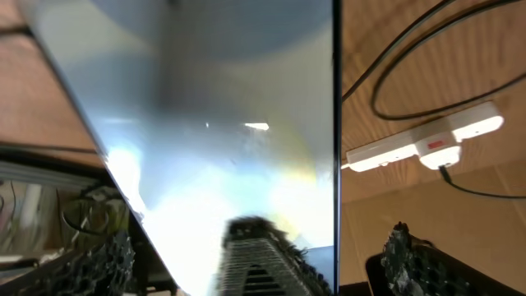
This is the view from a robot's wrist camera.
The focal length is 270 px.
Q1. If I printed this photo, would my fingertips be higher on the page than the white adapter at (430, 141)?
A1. no

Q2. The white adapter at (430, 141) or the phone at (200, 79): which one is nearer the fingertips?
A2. the phone

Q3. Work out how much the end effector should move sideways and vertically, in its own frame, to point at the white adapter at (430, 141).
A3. right by 22.6 cm, down by 7.7 cm

